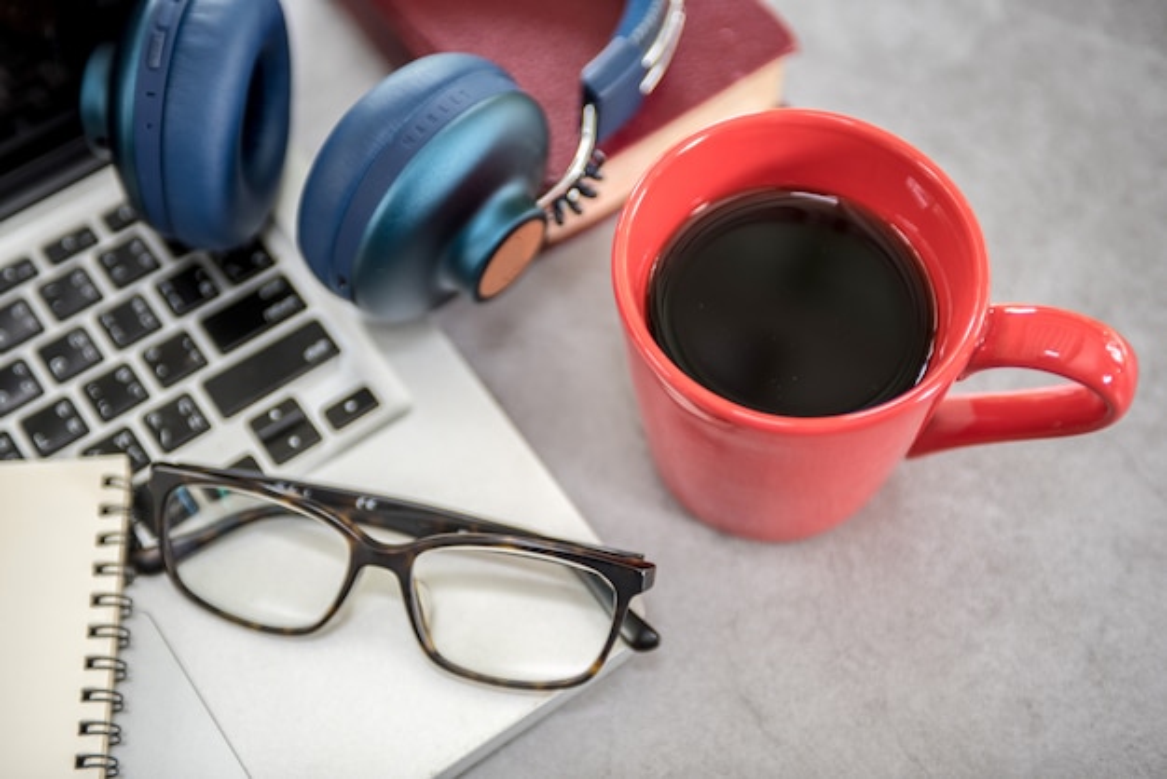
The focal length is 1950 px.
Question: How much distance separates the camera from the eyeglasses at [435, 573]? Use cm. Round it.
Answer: about 53 cm

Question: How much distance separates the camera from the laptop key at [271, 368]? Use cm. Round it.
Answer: about 55 cm

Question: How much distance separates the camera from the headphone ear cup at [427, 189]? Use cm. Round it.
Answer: about 50 cm

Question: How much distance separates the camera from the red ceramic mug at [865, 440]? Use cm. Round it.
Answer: about 47 cm

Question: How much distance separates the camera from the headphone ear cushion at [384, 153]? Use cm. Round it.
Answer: about 50 cm

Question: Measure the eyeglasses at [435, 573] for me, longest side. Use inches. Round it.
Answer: about 6 in

